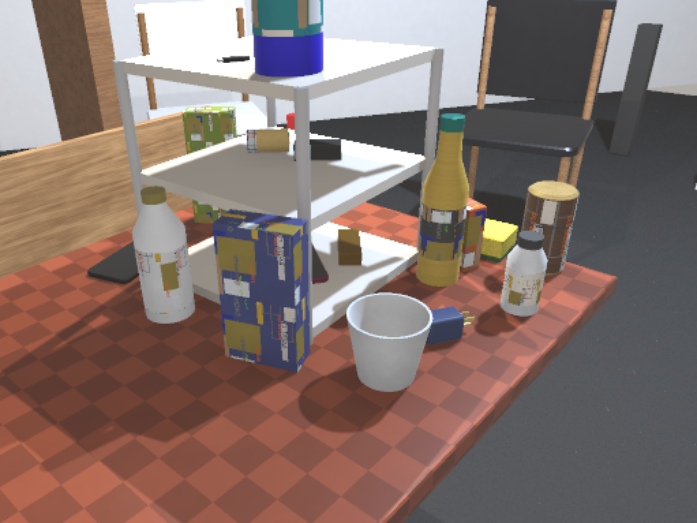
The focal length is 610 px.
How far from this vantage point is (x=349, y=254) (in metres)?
0.887

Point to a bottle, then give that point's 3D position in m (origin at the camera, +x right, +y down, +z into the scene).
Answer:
(524, 275), at (0.217, 0.018, 0.785)

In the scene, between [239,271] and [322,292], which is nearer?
[239,271]

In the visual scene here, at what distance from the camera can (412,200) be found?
2.835m

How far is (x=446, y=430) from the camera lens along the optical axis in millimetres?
618

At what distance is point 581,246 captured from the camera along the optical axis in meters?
2.425

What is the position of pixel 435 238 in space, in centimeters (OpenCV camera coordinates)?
(11.7, -3.1, 84.4)

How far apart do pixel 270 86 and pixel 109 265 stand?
0.431 meters

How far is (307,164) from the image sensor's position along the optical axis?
0.637m

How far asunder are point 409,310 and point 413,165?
0.793ft

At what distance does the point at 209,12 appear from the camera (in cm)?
237.5

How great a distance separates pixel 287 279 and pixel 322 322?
142 mm

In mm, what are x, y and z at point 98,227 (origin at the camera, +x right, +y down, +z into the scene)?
(-506, -69, 1207)

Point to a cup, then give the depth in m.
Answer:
(388, 355), 0.635 m

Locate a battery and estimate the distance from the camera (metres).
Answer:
(268, 141), 0.877 metres

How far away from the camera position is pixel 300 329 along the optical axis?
2.235 ft

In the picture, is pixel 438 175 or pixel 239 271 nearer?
pixel 239 271

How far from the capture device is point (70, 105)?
2.023 meters

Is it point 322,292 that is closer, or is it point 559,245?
point 322,292

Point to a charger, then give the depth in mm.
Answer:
(448, 325), 741 mm

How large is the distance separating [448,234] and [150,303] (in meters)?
0.403
